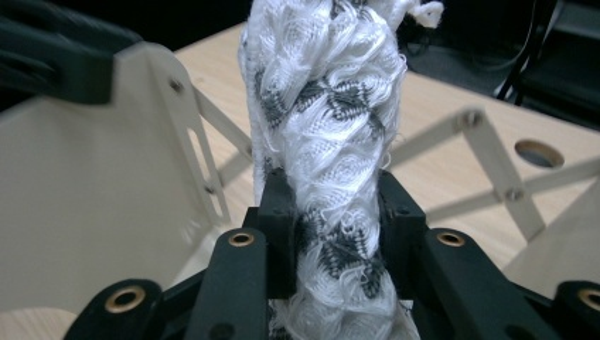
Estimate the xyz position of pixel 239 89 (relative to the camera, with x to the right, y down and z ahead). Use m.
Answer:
(-0.087, -0.116, 0.447)

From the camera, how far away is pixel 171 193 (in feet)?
0.738

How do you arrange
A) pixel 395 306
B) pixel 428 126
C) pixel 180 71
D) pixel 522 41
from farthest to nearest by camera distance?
pixel 522 41 → pixel 428 126 → pixel 180 71 → pixel 395 306

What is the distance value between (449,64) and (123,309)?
205.7cm

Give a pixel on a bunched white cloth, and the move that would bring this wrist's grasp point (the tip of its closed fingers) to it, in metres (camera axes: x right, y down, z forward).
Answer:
[326,142], offset (-0.002, -0.014, -0.030)

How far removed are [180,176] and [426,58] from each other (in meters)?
1.935

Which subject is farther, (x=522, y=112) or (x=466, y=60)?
(x=466, y=60)

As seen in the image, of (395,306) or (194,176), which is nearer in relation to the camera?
(395,306)

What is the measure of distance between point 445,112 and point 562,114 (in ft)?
2.299

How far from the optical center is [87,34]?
0.482ft

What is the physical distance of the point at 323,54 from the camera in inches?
3.18

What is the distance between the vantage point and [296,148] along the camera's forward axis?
0.084m

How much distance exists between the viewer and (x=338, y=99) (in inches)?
3.22

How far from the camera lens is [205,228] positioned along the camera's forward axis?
27.1 centimetres

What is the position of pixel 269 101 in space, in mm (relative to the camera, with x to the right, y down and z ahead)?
(-8, -19, 87)

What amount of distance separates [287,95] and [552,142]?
0.410 m

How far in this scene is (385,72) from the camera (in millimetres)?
83

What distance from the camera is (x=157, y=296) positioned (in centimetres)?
5.7
